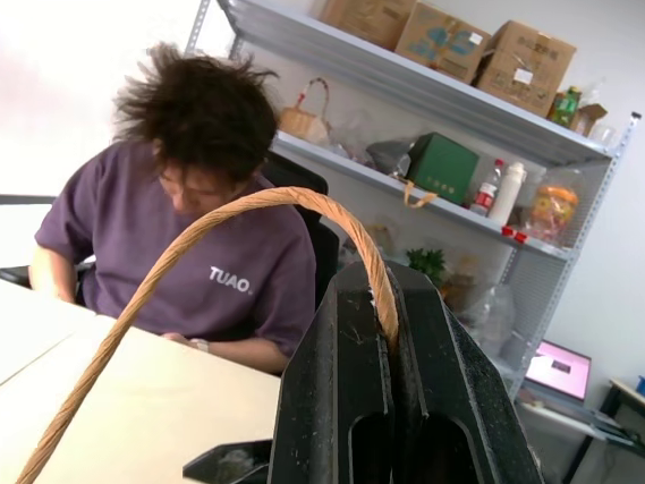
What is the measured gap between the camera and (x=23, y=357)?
479 mm

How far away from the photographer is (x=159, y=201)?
81.4 centimetres

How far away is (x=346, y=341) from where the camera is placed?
63 mm

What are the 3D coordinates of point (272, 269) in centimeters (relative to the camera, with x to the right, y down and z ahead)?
(-9.3, 5.1, 84.1)

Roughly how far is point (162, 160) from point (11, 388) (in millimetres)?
360

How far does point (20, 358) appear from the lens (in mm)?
476

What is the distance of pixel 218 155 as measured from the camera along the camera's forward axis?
26.04 inches

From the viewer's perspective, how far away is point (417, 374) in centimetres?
6.1

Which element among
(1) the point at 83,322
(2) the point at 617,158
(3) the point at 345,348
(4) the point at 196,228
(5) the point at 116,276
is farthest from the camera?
(2) the point at 617,158

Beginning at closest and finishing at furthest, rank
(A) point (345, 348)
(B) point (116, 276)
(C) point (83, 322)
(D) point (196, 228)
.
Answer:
(A) point (345, 348) < (D) point (196, 228) < (C) point (83, 322) < (B) point (116, 276)

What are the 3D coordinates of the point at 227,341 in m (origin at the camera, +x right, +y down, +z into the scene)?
(-0.181, 0.190, 0.852)

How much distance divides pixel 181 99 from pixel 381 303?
0.64 metres

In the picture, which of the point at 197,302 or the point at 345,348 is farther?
the point at 197,302

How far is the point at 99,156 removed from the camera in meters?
0.85

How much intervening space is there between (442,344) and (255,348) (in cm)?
80.9

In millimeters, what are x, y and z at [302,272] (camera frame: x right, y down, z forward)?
(-39, 58, 860)

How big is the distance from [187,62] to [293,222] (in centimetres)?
33.5

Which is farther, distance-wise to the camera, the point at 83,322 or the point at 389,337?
the point at 83,322

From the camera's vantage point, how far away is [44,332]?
0.54m

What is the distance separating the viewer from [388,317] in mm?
70

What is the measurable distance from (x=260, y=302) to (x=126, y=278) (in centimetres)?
25.4

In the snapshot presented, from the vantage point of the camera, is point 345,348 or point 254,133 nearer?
point 345,348

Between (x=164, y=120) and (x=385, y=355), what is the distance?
2.134ft
